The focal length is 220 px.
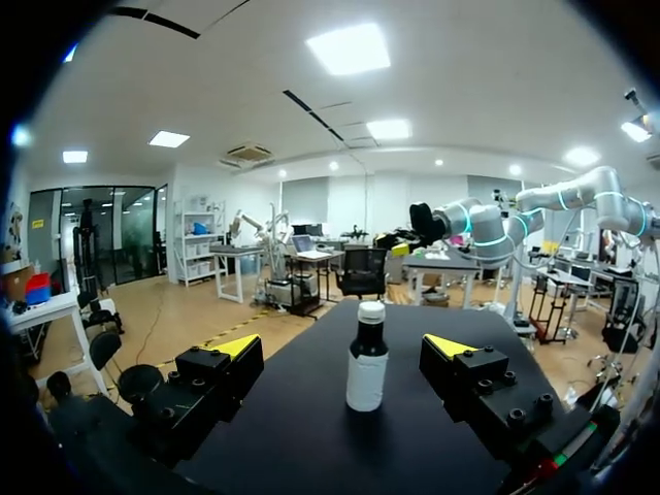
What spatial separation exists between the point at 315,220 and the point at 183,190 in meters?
3.26

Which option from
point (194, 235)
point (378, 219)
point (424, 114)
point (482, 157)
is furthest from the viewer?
point (378, 219)

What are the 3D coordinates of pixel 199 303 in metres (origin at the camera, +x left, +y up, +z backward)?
(2.039, -0.773, -2.771)

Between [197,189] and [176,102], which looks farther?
[197,189]

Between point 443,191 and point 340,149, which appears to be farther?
point 443,191

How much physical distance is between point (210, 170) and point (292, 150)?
2.12 m

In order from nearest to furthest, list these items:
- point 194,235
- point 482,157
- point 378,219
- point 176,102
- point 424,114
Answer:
point 176,102, point 424,114, point 482,157, point 194,235, point 378,219

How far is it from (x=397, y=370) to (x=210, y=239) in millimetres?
4824

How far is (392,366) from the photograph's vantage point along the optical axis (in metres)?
0.44

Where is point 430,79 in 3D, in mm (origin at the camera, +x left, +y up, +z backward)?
(-877, 1588, -1398)

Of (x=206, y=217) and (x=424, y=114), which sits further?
(x=206, y=217)

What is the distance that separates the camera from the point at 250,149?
3228 millimetres

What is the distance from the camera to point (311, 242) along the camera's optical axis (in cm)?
269.6

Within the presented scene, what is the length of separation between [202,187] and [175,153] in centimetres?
122.0

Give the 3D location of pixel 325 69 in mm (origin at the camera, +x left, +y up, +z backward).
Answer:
(86, 1596, -1413)

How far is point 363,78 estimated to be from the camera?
154.4 cm

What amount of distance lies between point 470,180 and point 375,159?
215.1 centimetres

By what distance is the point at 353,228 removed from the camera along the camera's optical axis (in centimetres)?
504.5

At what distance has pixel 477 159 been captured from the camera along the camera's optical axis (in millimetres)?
2910

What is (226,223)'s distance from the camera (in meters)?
4.64

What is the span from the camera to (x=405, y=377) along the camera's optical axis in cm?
39.3

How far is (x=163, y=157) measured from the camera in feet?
9.40

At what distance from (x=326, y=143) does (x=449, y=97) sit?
2.17 metres
